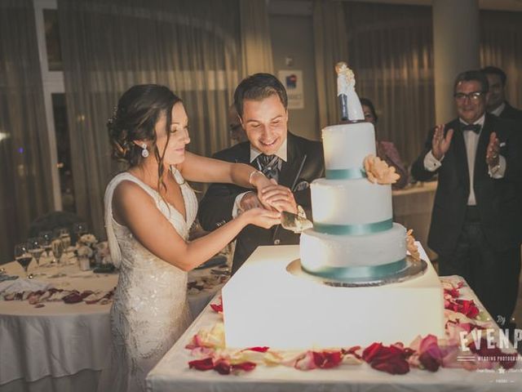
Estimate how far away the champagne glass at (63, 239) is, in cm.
396.9
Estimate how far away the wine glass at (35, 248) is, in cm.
371.5
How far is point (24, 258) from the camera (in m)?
3.51
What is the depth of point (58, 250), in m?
3.83
